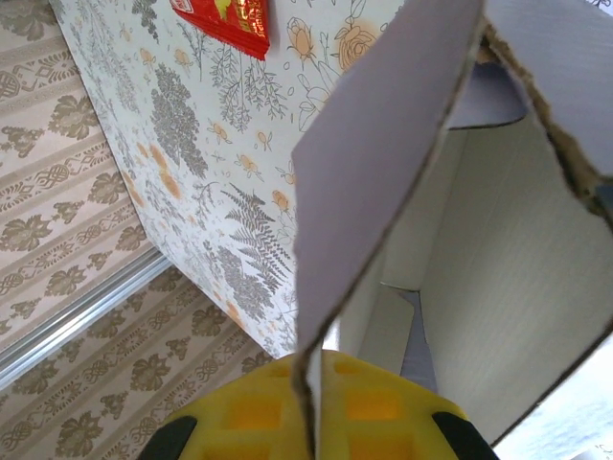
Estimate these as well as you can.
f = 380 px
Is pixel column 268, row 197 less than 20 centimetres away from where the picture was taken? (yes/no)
no

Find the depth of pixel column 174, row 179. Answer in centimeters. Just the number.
45.5

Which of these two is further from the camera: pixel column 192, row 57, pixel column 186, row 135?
pixel column 186, row 135

